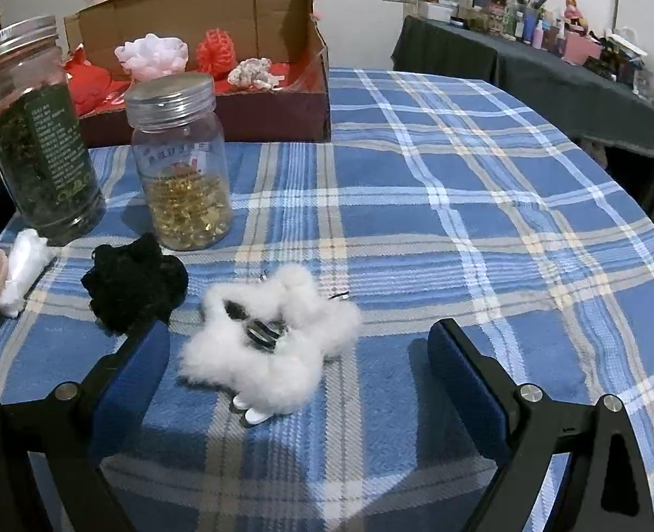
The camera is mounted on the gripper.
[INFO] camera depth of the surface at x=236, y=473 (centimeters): 9
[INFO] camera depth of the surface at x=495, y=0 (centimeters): 76
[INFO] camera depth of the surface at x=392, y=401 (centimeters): 11
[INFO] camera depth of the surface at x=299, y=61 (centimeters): 38
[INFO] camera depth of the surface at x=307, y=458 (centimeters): 9
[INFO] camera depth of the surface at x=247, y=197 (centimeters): 18
